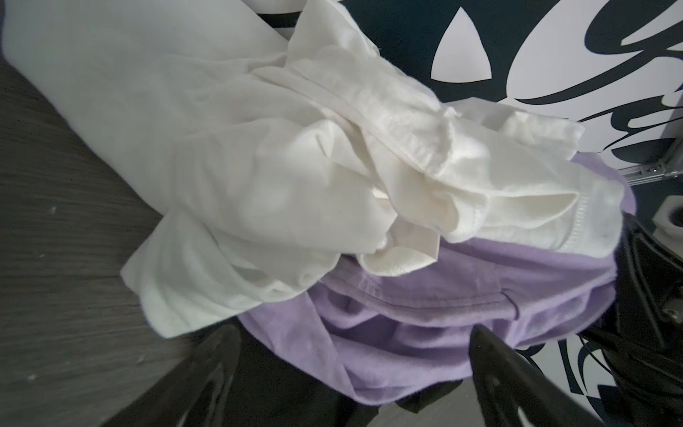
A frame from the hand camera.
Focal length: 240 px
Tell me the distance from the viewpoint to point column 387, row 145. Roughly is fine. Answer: 0.11 m
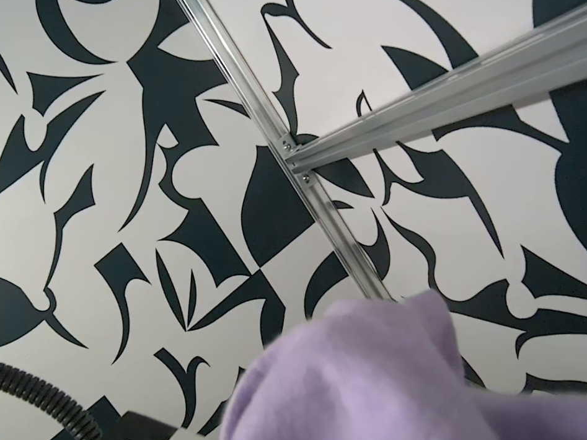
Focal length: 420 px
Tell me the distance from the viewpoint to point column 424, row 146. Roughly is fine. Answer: 0.45 m
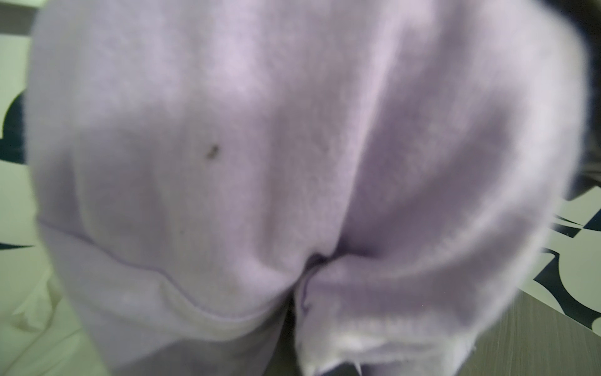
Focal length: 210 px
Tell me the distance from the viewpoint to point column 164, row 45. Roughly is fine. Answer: 0.05 m
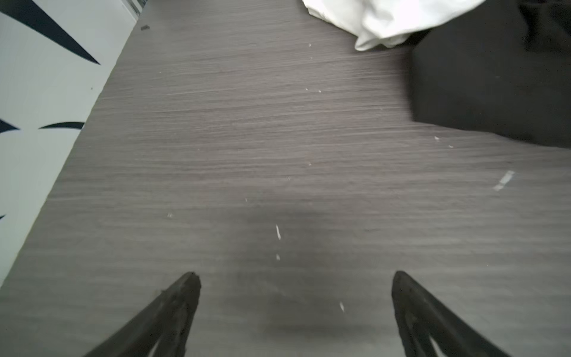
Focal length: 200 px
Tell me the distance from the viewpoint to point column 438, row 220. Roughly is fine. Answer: 0.15 m
